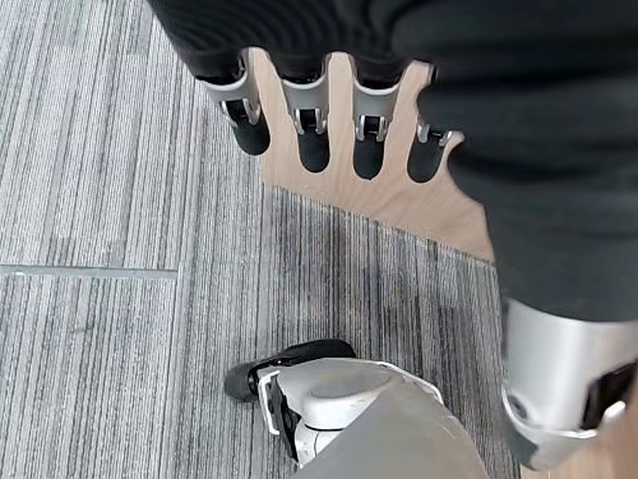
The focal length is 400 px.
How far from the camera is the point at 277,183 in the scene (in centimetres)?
59.8

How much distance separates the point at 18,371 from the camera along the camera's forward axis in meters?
0.53

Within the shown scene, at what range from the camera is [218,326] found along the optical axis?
57.9 centimetres

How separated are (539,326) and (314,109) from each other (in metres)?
0.12

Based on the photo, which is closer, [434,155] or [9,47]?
[434,155]

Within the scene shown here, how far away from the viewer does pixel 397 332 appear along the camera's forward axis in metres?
0.61

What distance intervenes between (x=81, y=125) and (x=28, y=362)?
0.35 m

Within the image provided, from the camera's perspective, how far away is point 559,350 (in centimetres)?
6.4

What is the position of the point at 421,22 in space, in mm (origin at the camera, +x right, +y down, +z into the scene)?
(13, -28, 54)

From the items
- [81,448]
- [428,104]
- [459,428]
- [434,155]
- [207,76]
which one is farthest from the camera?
[81,448]

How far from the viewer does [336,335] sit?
594 mm

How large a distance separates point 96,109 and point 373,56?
0.70 m

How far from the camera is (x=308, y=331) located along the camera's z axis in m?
0.59

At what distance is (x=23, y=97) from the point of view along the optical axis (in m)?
0.65

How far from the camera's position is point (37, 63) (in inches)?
26.42

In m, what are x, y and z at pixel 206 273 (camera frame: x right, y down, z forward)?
(-0.166, 0.052, 0.599)

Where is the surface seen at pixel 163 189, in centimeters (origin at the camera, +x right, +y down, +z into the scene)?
(-23.4, -7.4, 63.0)

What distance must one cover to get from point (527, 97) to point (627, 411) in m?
0.69

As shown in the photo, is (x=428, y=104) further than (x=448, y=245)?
No

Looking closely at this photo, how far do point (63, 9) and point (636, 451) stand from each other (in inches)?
43.43

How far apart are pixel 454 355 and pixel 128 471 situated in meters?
0.48

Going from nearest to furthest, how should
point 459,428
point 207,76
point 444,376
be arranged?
point 207,76
point 459,428
point 444,376

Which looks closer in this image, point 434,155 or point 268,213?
point 434,155
